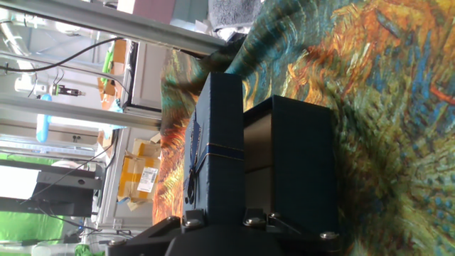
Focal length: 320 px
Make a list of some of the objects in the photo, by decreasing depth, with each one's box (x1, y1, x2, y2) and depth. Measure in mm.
cardboard box: [97, 131, 113, 158], 2214 mm
cardboard box: [97, 40, 127, 100], 2051 mm
black computer monitor: [0, 160, 95, 217], 1915 mm
cardboard box: [133, 139, 161, 159], 1876 mm
cardboard box: [118, 152, 160, 203], 1714 mm

